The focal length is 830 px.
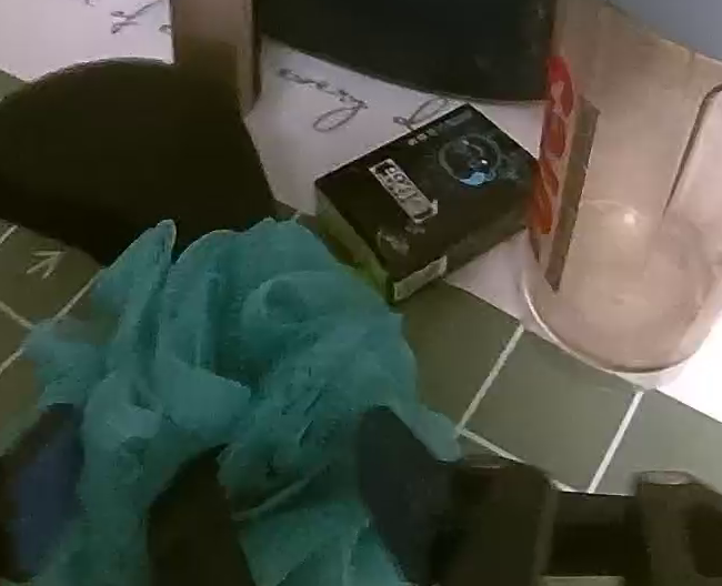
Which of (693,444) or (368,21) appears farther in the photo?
(368,21)

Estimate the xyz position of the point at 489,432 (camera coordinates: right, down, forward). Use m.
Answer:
(0.041, 0.044, 0.258)

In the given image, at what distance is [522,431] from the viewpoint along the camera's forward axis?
0.257m

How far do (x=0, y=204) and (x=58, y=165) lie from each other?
0.042m

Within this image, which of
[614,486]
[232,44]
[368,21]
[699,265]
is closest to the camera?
[699,265]

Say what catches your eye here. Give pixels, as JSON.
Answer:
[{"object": "teal mesh puff", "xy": [234, 342]}]

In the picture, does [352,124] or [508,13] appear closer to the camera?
[508,13]

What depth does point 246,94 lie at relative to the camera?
0.943 feet

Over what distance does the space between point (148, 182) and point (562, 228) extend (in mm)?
121

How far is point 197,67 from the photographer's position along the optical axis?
0.924 ft

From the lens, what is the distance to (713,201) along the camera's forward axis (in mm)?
189

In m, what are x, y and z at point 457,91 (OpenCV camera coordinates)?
(0.039, -0.078, 0.321)

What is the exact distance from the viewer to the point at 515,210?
11.13 inches

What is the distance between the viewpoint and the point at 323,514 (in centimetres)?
15.3

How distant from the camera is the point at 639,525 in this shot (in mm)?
92

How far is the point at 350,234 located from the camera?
277 millimetres

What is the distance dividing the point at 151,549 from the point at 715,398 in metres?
0.197

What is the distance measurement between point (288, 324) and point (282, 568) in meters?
0.052
